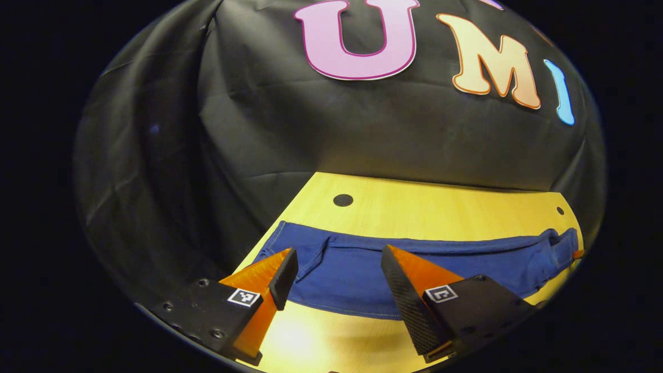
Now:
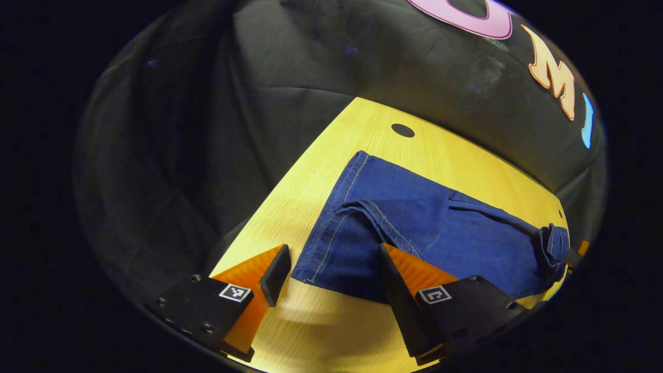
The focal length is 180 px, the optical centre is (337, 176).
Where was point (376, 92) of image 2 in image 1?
[329, 164]
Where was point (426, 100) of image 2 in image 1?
[365, 164]
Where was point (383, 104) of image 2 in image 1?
[337, 174]
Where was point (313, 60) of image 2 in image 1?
[271, 151]
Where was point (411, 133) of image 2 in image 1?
[350, 201]
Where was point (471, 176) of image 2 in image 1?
[407, 229]
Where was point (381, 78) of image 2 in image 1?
[322, 156]
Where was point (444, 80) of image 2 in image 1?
[372, 141]
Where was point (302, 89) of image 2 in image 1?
[273, 174]
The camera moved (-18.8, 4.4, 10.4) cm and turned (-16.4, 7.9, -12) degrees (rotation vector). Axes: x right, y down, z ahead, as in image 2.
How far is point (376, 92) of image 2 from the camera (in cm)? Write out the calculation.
Match in image 1: (329, 164)
Lens distortion: too large to triangulate
Depth ≈ 40.5 cm
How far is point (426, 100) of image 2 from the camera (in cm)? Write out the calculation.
Match in image 1: (365, 164)
Lens distortion: too large to triangulate
Depth ≈ 37.3 cm
